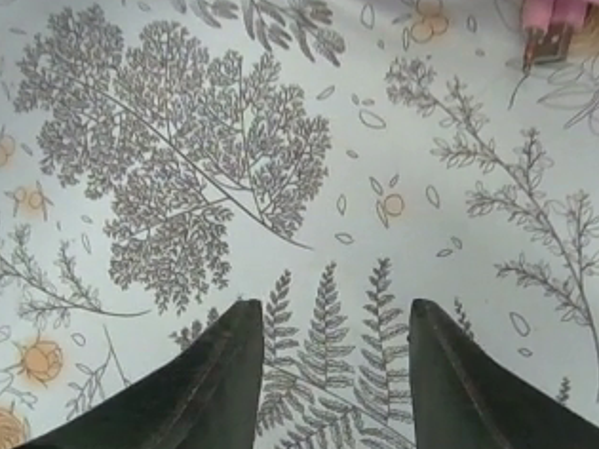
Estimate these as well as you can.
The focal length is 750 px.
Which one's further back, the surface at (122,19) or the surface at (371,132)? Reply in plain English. Of the surface at (122,19) and the surface at (371,132), the one with the larger depth is the surface at (122,19).
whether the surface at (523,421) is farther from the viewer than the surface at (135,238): nope
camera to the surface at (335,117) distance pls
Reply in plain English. The image puts the surface at (335,117) at a depth of 27.4 cm.
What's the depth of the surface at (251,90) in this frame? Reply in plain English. The surface at (251,90) sits 28.8 cm from the camera.
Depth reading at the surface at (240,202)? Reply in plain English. In camera coordinates, the surface at (240,202) has a depth of 28.5 cm.
